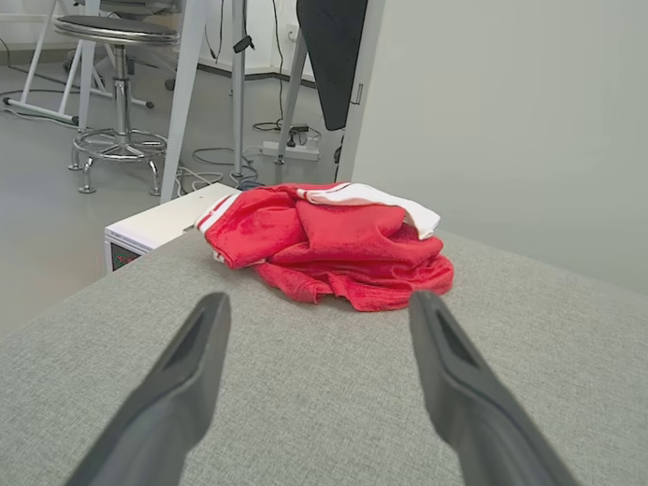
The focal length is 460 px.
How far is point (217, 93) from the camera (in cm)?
259.3
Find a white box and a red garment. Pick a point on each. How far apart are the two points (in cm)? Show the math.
White box: at (137, 234), depth ~ 82.9 cm
Red garment: at (345, 250), depth ~ 35.2 cm
Gap across the image ~ 33.6 cm
Depth gap = 82.9 - 35.2 = 47.7 cm
Total distance = sqrt(gap across the image**2 + depth gap**2) = sqrt(33.6**2 + 47.7**2) = 58.3 cm
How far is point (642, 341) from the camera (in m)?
0.37
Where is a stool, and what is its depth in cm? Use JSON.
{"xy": [125, 145], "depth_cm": 139.0}
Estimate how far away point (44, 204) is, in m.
1.28
